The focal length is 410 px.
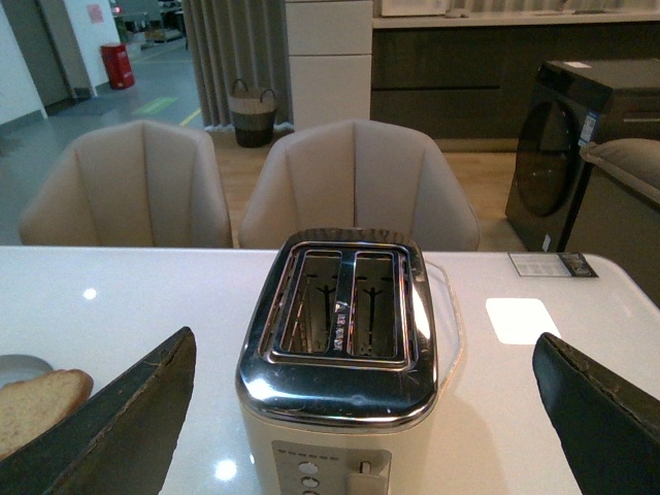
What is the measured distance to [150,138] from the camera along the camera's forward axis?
0.962 m

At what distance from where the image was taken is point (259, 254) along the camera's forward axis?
0.796 m

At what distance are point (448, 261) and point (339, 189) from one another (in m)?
0.310

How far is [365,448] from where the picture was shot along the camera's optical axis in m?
0.275

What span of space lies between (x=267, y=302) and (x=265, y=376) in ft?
0.290

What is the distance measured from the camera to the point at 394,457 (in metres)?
0.283

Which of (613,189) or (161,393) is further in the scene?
(613,189)

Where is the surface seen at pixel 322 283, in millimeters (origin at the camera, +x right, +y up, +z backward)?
(-9, -33, -449)

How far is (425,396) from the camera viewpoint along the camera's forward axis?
277mm

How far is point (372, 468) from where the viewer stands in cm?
28.6

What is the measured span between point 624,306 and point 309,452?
0.596 m

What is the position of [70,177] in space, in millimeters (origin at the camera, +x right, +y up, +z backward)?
(-598, 172, -939)

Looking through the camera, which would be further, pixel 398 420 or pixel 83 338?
pixel 83 338

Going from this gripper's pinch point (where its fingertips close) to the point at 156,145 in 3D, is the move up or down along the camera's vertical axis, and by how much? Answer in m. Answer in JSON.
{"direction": "up", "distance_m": 0.272}

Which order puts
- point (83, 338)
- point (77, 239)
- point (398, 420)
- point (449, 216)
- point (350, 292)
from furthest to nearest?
1. point (77, 239)
2. point (449, 216)
3. point (83, 338)
4. point (350, 292)
5. point (398, 420)

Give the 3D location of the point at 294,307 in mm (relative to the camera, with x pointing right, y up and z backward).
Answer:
(-32, -50, -369)

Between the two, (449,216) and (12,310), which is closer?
(12,310)

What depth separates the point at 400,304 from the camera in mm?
358

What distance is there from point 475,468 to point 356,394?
0.240m

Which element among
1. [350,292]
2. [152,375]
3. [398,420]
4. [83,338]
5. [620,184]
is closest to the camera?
[152,375]

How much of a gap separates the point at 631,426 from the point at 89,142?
1109 mm

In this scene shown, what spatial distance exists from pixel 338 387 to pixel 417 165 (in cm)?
69.4

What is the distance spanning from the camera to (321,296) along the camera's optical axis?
455mm

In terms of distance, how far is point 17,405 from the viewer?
41.8 cm

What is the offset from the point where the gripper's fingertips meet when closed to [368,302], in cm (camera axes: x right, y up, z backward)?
(3.5, -3.3, -35.6)

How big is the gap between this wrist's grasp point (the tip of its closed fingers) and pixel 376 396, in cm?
19.2

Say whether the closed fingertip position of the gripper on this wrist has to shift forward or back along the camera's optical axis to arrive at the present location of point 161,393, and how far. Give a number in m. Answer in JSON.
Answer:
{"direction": "back", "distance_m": 0.019}
